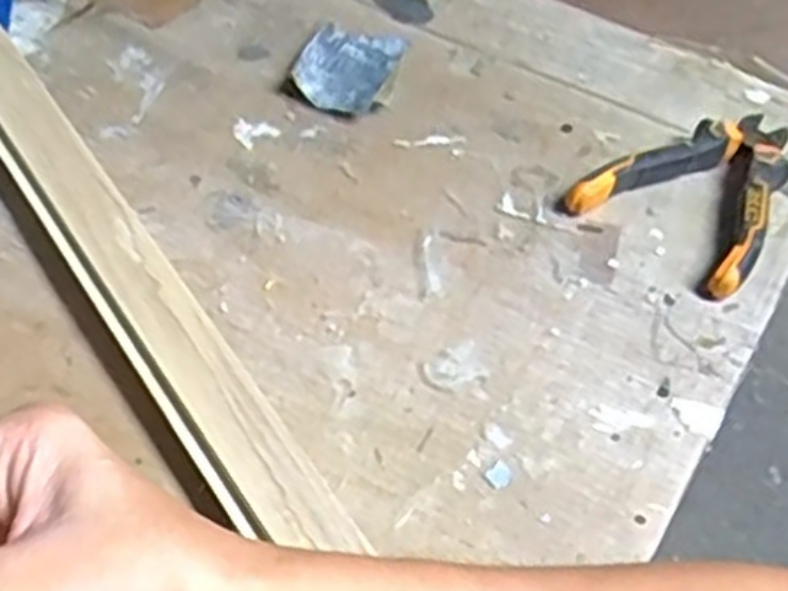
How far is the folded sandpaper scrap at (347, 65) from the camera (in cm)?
62.3
